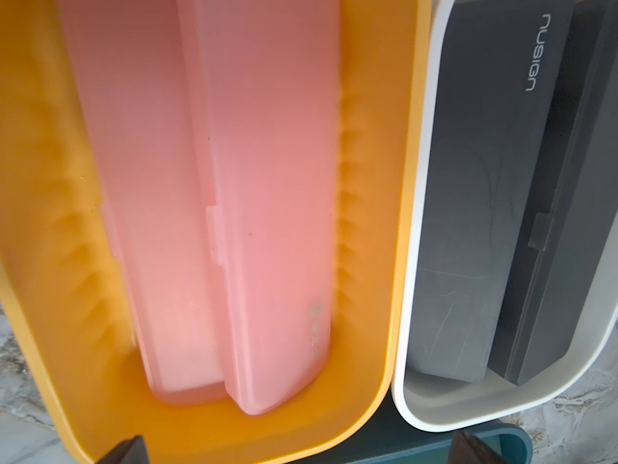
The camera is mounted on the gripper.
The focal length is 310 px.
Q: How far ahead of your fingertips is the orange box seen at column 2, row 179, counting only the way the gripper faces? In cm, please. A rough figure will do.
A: The orange box seen at column 2, row 179: 6 cm.
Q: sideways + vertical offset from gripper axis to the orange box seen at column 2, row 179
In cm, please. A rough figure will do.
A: It's 11 cm to the left and 7 cm up in the gripper's frame.
